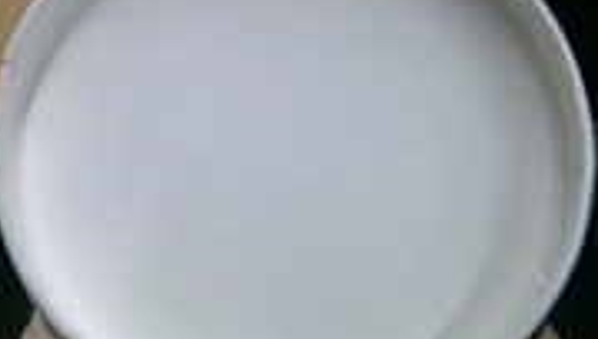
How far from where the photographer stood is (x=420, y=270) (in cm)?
7.5

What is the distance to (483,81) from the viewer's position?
0.080m

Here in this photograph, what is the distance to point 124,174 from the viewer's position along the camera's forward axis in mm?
74

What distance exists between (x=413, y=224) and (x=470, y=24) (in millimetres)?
23

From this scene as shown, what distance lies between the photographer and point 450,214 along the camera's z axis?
7.7 centimetres

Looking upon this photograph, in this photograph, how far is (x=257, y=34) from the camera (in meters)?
0.078

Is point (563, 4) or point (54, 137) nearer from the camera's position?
point (54, 137)

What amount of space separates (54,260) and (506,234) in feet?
0.149

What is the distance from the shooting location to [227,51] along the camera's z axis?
0.078 metres

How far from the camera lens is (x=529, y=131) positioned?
7.9 cm

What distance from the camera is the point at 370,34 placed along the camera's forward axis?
7.9 centimetres

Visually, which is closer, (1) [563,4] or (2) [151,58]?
(2) [151,58]

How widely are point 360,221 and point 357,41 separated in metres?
0.019

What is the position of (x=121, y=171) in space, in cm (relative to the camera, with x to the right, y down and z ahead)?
(-1.9, 0.0, 7.4)

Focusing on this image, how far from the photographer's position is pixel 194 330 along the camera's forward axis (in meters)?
0.070

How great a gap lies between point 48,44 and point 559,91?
0.054 m

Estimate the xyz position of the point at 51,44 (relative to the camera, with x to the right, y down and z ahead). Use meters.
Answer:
(-0.027, -0.013, 0.075)

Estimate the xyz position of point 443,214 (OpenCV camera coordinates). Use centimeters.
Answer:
(1.4, 0.4, 7.7)
